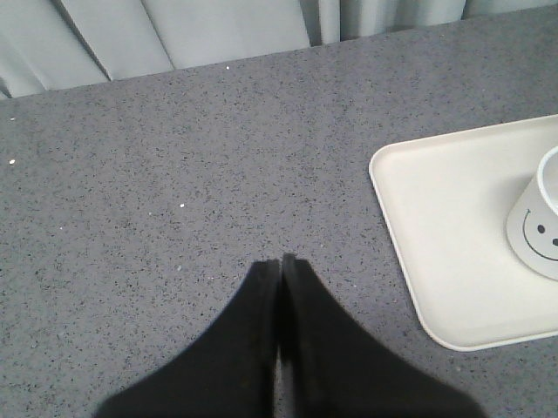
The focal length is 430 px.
What is the distance between the camera and pixel <147, 34>? (in meters) Number only. 0.544
Find the distance between pixel <321, 181> and pixel <432, 150>. (in meters) Number only. 0.127
Depth of pixel <169, 232> from the viewer? (in meters) Number only. 0.451
What's the as-the-crow-flies distance from pixel <109, 288> to pixel <500, 312>? (in meters) Number only. 0.359
